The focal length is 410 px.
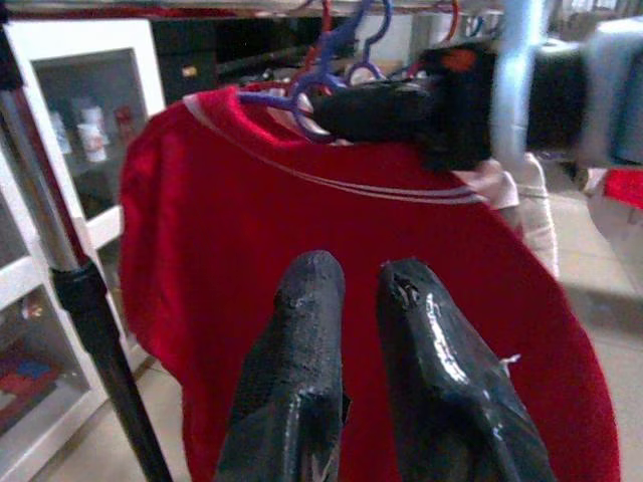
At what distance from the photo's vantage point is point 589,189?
0.809 meters

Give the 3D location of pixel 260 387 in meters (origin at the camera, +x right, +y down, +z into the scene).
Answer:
(-0.009, 0.021, 0.060)

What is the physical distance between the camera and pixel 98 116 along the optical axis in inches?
33.24

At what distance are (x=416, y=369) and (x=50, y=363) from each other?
1048 mm

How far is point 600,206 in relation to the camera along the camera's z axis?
0.819m

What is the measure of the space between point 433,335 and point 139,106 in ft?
3.190

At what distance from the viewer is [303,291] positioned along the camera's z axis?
0.077 metres

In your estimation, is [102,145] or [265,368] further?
[102,145]

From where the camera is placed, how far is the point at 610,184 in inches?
31.41

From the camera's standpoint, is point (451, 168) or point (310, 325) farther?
point (451, 168)

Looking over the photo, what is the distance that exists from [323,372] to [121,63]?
957mm

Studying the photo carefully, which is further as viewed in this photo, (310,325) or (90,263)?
(90,263)

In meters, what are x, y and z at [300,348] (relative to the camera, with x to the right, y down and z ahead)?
(-0.004, 0.017, 0.063)

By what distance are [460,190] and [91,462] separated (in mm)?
985

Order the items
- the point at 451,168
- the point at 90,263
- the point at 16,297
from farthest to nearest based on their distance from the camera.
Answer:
the point at 16,297, the point at 90,263, the point at 451,168

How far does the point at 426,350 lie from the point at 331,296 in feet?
0.071

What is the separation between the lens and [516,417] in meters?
0.057

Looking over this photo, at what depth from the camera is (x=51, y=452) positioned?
32.69 inches

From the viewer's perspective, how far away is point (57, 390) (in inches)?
35.20

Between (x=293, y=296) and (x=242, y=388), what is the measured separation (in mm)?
19

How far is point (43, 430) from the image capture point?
824mm

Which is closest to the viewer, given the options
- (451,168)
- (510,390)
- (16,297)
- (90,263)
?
(510,390)

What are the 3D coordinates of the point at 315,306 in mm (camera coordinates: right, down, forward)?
(-1, 11, 72)
